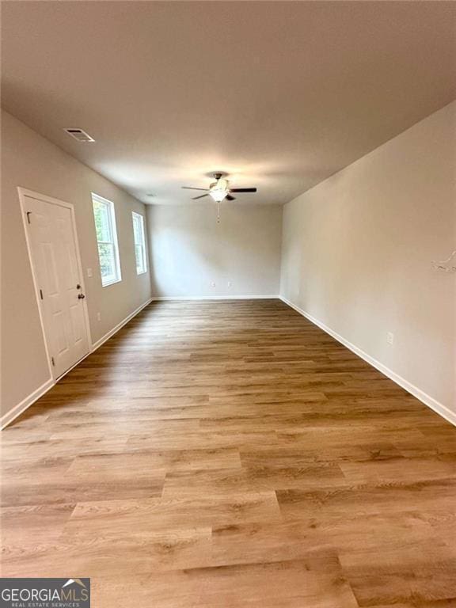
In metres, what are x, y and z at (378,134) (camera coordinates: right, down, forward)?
(1.57, -1.77, 2.63)

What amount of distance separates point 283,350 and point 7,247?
10.9 ft

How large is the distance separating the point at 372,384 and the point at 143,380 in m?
2.52

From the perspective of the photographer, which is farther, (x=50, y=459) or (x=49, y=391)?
(x=49, y=391)

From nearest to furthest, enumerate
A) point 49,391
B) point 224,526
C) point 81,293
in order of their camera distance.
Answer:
point 224,526, point 49,391, point 81,293

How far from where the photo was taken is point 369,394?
255cm

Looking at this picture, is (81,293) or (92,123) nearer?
(92,123)

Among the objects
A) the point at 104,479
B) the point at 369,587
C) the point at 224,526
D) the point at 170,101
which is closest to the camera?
the point at 369,587

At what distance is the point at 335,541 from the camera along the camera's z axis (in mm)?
1272

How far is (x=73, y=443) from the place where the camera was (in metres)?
1.94

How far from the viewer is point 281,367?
10.3 ft

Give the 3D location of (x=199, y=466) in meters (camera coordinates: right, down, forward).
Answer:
(-0.19, 1.10, 1.72)

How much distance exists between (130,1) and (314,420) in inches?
114

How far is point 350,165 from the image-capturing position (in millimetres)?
3582

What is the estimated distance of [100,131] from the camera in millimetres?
2549

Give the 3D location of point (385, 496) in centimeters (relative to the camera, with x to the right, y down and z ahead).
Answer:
(94, 115, 151)

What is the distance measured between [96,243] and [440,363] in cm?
449

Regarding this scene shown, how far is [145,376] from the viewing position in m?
2.96

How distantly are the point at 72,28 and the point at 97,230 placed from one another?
311 centimetres

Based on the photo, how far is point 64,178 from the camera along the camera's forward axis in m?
3.05

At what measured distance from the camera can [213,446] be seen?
1891mm

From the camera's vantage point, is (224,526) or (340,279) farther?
(340,279)

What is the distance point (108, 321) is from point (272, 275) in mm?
4590
